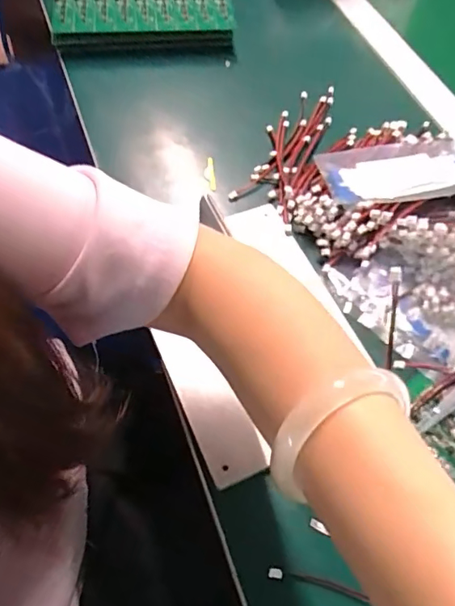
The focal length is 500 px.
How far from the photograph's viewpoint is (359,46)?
0.589 metres

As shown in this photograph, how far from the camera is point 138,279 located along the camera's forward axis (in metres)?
0.229

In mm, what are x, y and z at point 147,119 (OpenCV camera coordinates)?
(-85, -194, 527)

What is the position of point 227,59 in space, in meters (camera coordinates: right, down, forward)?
(0.000, -0.266, 0.543)

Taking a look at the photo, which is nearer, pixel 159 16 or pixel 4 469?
pixel 4 469

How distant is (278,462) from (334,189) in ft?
0.917

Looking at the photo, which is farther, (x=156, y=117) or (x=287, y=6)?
(x=287, y=6)

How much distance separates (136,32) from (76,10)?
0.075 meters

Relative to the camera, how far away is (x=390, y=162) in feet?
1.467

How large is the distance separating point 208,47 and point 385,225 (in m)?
0.297

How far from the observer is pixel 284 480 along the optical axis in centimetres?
19.9

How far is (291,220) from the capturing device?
0.433 meters

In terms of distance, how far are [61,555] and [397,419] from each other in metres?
0.289

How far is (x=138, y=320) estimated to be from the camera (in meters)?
0.246

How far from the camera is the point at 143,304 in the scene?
0.774ft

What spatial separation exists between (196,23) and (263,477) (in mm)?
466

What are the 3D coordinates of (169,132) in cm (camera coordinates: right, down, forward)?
(-6.2, -18.0, 52.5)

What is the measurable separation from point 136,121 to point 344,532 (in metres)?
0.468

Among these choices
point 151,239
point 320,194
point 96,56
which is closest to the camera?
point 151,239

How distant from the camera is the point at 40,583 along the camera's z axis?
34.3cm

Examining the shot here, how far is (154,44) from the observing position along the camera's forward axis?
0.534 meters

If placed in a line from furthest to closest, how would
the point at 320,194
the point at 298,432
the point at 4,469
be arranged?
the point at 320,194 → the point at 4,469 → the point at 298,432

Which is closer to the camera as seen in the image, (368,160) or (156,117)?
(368,160)
